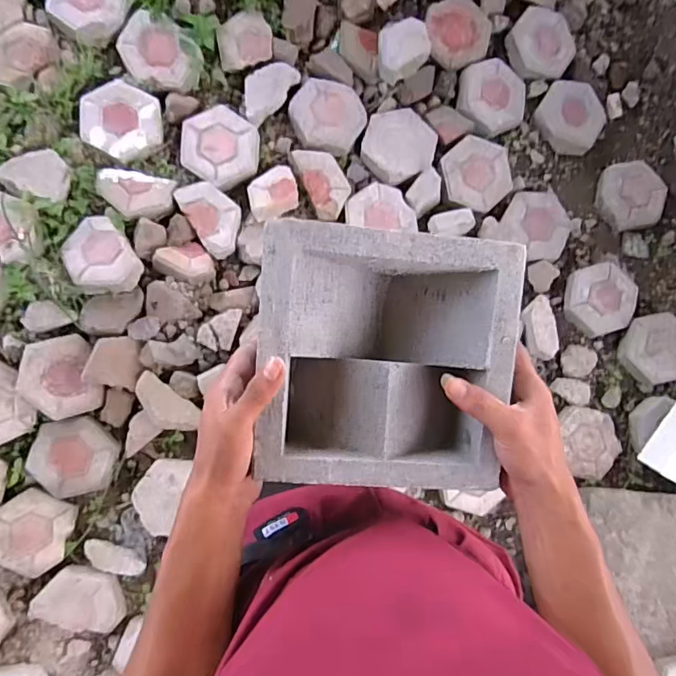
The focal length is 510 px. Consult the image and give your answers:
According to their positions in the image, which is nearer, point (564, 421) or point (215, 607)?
point (215, 607)

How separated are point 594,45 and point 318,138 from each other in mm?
924

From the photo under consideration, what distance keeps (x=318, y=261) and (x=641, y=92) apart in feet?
5.648

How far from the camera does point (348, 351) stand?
433 millimetres

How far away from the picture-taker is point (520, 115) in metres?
1.584

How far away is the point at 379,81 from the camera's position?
61.28 inches

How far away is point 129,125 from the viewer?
1482 millimetres

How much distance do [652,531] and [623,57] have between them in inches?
55.82

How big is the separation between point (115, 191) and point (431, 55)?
0.948m

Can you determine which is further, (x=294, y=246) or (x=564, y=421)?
(x=564, y=421)

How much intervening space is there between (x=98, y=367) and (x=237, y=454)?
1.108 m

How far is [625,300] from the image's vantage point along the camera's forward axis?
1.462 meters

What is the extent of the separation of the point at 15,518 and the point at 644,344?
176.2cm

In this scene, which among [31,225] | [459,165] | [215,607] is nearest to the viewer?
[215,607]

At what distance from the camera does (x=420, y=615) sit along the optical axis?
27.9 centimetres

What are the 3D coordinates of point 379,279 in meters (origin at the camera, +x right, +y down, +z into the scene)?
(0.038, -0.049, 0.457)

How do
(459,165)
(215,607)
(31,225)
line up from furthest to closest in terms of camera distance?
(459,165) > (31,225) > (215,607)

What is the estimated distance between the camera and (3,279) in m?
1.375

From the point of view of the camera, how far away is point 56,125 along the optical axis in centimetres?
146.9

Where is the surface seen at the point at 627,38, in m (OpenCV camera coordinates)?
(0.920, -0.933, 1.675)

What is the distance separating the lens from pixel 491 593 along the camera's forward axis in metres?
0.310

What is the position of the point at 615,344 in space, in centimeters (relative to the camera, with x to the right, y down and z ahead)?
(82.4, 2.3, 147.4)
